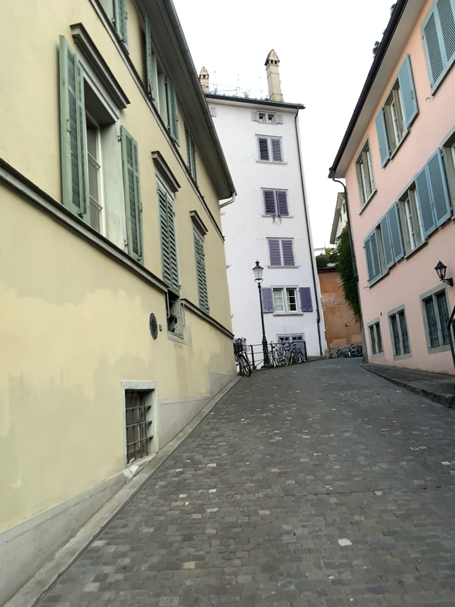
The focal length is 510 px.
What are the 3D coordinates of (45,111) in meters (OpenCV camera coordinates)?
(-1.51, -1.56, 4.16)

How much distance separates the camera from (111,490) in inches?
178

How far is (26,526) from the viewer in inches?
124

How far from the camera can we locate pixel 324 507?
13.2ft

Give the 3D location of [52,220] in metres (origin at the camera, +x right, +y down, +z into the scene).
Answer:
(-1.40, -0.65, 4.03)

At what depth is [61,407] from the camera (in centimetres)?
379

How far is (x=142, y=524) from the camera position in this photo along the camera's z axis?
3.89 m

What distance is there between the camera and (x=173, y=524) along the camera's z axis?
12.7 feet

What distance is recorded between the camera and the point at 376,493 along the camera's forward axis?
14.0 feet

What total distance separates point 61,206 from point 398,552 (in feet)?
11.8

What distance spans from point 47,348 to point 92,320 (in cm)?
93

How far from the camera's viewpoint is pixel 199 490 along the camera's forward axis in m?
4.61

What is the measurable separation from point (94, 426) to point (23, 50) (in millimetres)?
3128

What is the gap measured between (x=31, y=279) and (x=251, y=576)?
242 cm

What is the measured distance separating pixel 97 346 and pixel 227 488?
176 centimetres

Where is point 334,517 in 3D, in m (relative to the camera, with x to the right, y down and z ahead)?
(0.80, 1.62, 3.82)

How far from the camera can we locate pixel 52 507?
3.46m
